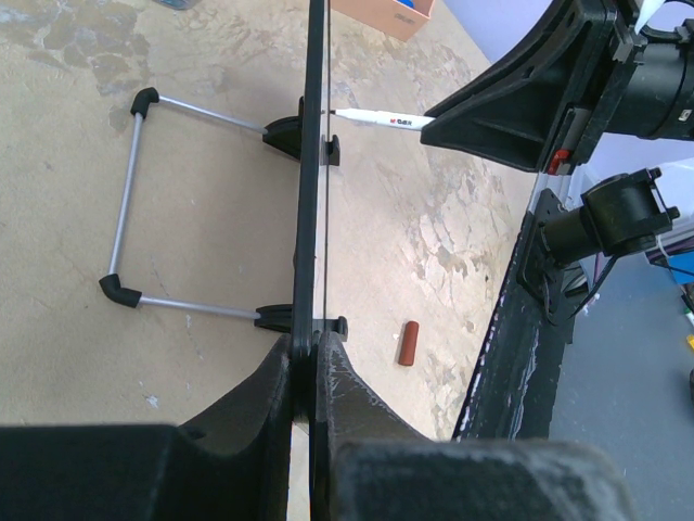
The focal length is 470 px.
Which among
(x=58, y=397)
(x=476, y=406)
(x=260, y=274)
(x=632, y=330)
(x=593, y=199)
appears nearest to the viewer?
(x=58, y=397)

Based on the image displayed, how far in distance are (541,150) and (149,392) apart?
283mm

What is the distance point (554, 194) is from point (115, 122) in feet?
1.958

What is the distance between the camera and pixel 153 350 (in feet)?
0.919

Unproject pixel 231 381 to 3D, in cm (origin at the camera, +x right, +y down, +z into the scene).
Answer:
(-7.6, 7.9, 30.2)

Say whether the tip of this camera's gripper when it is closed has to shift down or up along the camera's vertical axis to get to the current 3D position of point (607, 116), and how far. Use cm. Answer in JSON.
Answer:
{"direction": "up", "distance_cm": 10.6}

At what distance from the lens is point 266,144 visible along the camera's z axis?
0.391m

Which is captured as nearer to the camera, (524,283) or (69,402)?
(69,402)

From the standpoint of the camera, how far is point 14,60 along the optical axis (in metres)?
0.288

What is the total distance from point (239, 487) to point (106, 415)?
249 mm

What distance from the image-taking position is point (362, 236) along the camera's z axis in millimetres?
427

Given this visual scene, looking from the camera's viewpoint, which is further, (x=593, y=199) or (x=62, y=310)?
(x=593, y=199)

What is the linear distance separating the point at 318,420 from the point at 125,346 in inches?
8.96

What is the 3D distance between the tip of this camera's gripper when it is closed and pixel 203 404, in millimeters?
171

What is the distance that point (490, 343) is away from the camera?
48.6cm

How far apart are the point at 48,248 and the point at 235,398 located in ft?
0.758

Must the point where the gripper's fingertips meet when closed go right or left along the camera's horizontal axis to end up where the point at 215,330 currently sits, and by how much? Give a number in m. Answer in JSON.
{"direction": "left", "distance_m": 0.077}

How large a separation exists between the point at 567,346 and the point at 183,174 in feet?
1.610

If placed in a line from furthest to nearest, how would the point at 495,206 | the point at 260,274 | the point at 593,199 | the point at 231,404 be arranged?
the point at 495,206, the point at 593,199, the point at 260,274, the point at 231,404

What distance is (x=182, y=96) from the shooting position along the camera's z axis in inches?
14.03

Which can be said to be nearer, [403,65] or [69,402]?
[69,402]

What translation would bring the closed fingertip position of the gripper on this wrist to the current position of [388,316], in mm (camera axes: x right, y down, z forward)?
(47, 23, 265)

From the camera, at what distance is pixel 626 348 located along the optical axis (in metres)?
0.677

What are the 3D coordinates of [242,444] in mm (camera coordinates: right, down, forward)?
(-15, 26, 66)

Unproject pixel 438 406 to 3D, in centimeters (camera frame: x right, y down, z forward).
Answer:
(8.1, 12.9, 41.3)

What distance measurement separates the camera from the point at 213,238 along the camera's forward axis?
33.0 centimetres

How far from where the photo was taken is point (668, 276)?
89.4cm
